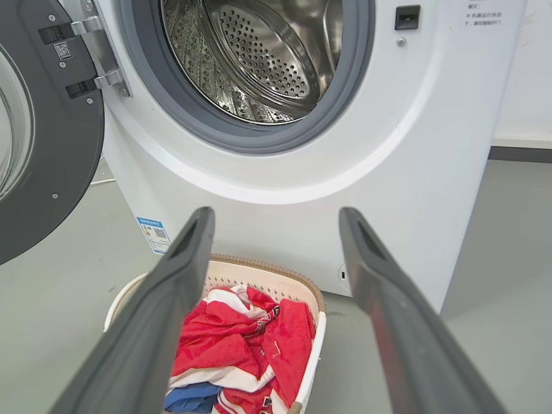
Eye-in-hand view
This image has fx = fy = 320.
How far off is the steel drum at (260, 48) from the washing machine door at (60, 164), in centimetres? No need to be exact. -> Measured in 3D, the distance from the washing machine door at (60, 164) to the steel drum at (260, 48) is 51 centimetres.
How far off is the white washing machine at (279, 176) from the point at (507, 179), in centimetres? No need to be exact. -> Measured in 3D, the distance from the point at (507, 179) to the white washing machine at (279, 176) is 70 centimetres.
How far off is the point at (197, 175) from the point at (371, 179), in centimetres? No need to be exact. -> Measured in 3D, the distance from the point at (371, 179) to the point at (197, 175) is 29 centimetres.
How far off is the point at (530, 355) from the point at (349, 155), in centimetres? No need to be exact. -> Measured in 3D, the distance from the point at (349, 155) to the point at (530, 355) is 43 centimetres.
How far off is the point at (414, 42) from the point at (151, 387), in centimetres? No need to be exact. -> Measured in 3D, the distance from the point at (151, 387) to the point at (414, 42) is 36 centimetres.
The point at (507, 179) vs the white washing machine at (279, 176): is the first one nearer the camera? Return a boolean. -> false
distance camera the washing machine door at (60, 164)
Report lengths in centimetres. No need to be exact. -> By my estimate, the washing machine door at (60, 164) is 46 centimetres from the camera.
